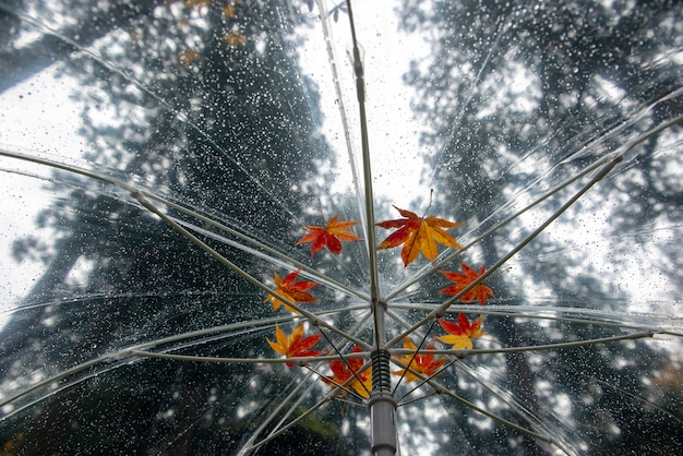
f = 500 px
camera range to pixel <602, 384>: 494mm
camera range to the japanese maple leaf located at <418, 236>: 418mm
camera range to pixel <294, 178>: 458mm
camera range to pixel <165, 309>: 502mm
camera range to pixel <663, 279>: 457mm
